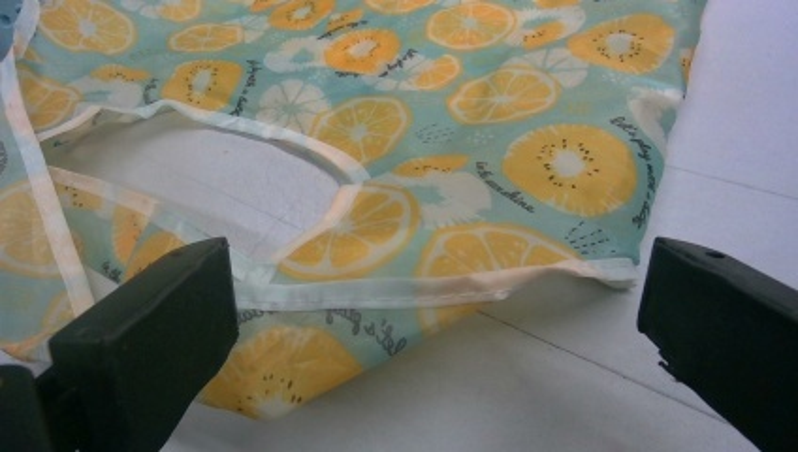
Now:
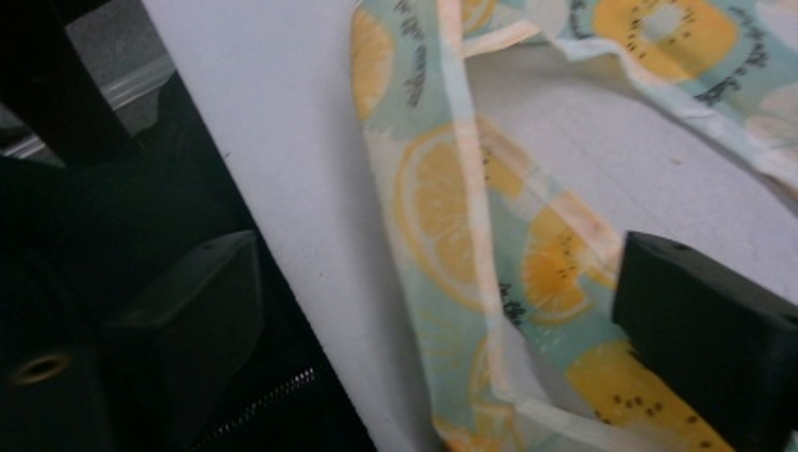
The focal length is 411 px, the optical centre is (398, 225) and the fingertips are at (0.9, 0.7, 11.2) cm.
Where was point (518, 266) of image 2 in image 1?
[110, 246]
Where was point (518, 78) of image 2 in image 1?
[128, 143]
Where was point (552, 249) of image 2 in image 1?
[126, 227]
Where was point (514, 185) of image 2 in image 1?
[96, 201]
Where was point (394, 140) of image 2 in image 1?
out of view
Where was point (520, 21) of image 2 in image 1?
[90, 107]
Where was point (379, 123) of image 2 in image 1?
out of view
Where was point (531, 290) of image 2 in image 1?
[121, 257]
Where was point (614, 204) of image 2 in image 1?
[186, 189]
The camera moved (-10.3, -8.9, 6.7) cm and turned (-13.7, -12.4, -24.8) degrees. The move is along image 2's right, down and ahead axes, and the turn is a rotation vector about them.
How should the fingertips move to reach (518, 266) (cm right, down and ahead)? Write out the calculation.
Same point in image 1: (110, 246)
Lens distortion: small
With the camera's turn undone = (110, 246) rotated by (13.7, 12.4, 24.8) degrees = (251, 55)
Parallax in x = 251 - 518 = -267 px
Pixels from centre = 251 - 398 = -147 px
Depth = (focal length · move right - pixels from centre · move ahead) / parallax = (411 · (-10.3) - (-147) · 6.7) / (-267) = (-4233.3 - (-984.9)) / (-267) = -3248.4 / (-267) = 12.2 cm
Right of the camera = (x - centre x) · depth / focal length = (518 - 398) · 12.2 / 411 = 3.6 cm
Down from the camera = (y - centre y) · depth / focal length = (266 - 225) · 12.2 / 411 = 1.2 cm
From the fingertips = (right, down, depth) - fingertips = (3.6, 1.2, 12.2) - (0.9, 0.7, 11.2) = (2.7, 0.5, 1.0) cm
Between the fingers? maybe
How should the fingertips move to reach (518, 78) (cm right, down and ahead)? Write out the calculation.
Same point in image 1: (128, 143)
Lens distortion: small
With the camera's turn undone = (128, 143) rotated by (13.7, 12.4, 24.8) degrees = (296, -41)
Parallax in x = 296 - 518 = -222 px
Pixels from centre = 296 - 398 = -102 px
Depth = (focal length · move right - pixels from centre · move ahead) / parallax = (411 · (-10.3) - (-102) · 6.7) / (-222) = (-4233.3 - (-683.4)) / (-222) = -3549.9 / (-222) = 16.0 cm
Right of the camera = (x - centre x) · depth / focal length = (518 - 398) · 16.0 / 411 = 4.7 cm
Down from the camera = (y - centre y) · depth / focal length = (78 - 225) · 16.0 / 411 = -5.7 cm
From the fingertips = (right, down, depth) - fingertips = (4.7, -5.7, 16.0) - (0.9, 0.7, 11.2) = (3.8, -6.4, 4.8) cm
Between the fingers? no
